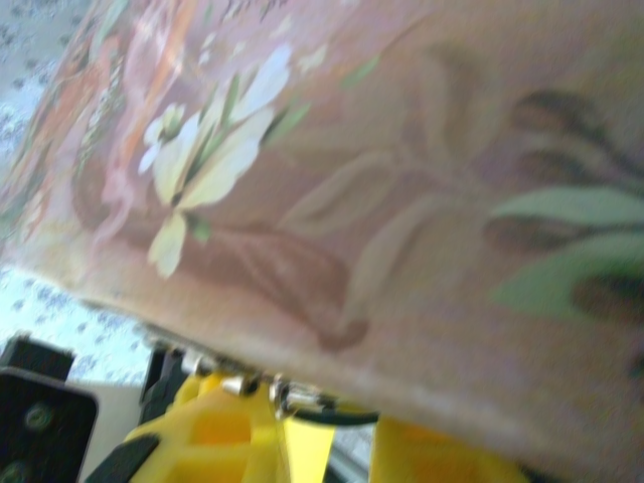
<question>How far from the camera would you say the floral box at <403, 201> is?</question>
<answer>Around 2.6 inches.</answer>
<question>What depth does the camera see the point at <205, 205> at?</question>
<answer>Around 3.5 inches.</answer>
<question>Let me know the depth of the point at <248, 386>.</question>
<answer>Around 3.1 inches.</answer>
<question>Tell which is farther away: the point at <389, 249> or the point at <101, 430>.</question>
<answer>The point at <101, 430>.</answer>
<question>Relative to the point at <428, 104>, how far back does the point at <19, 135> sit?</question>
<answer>Around 17.7 inches.</answer>
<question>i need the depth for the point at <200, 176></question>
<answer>Around 3.7 inches.</answer>
